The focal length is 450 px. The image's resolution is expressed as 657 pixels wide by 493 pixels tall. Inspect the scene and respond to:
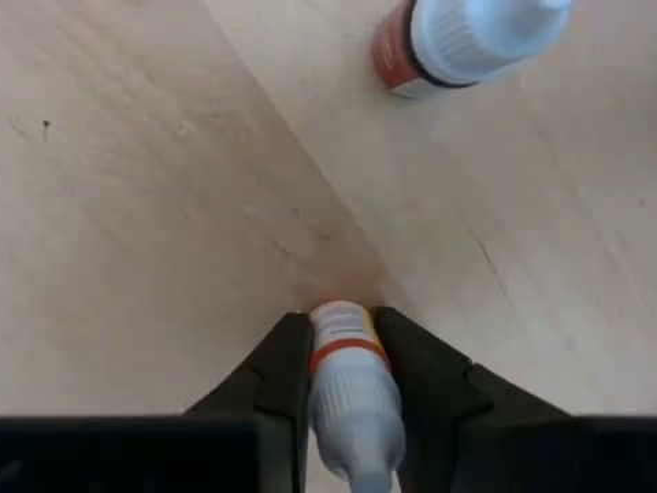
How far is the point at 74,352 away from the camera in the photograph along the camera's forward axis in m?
0.104

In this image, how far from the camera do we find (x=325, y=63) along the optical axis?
3.75 inches

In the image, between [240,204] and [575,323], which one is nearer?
[240,204]

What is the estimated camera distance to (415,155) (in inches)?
4.08

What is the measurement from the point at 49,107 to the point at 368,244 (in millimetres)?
76

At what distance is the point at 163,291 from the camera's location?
10.3 centimetres

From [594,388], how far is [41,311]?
14.7 centimetres

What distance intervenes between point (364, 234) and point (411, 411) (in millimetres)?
44

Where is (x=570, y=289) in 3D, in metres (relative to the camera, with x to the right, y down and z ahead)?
(0.062, 0.011, 0.119)

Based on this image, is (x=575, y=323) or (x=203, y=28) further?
(x=575, y=323)

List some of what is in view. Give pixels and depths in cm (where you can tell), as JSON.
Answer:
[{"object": "orange band", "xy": [348, 348]}, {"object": "red-orange label", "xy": [394, 52], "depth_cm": 8.4}]

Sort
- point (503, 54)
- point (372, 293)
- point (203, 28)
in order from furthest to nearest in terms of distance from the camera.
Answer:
1. point (372, 293)
2. point (203, 28)
3. point (503, 54)

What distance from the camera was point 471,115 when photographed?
10.3 centimetres

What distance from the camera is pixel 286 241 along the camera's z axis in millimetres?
105

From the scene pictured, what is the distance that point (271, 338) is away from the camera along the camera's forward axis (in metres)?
0.084

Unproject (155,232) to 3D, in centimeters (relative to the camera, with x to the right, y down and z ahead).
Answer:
(-4.0, -0.3, 9.9)

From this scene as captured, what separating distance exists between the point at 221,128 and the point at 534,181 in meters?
0.075

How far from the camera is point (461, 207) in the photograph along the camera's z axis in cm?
10.9
